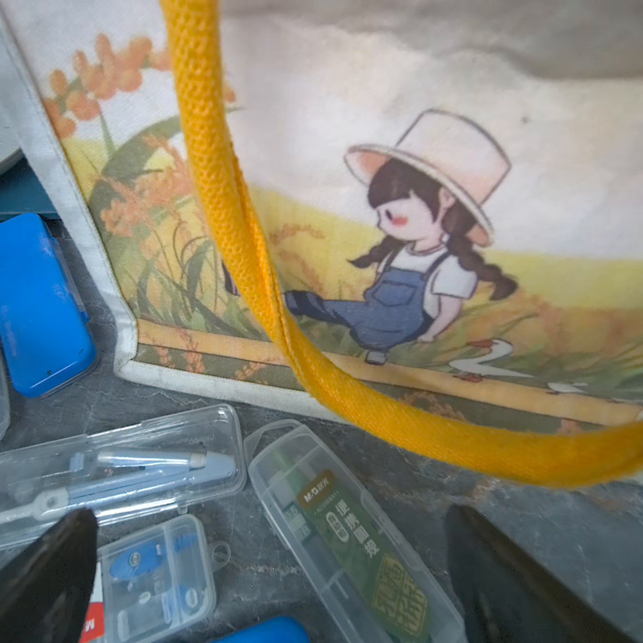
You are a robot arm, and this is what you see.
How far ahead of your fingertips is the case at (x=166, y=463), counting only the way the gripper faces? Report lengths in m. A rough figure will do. 0.08 m
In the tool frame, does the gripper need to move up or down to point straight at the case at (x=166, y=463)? Down
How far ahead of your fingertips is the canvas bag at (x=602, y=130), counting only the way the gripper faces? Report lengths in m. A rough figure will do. 0.04 m
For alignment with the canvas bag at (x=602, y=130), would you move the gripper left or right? Right
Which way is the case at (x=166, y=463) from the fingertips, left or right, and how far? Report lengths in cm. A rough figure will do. Left 6 cm
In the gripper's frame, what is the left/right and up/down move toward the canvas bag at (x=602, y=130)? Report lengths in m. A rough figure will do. Right 0.08 m, up 0.09 m
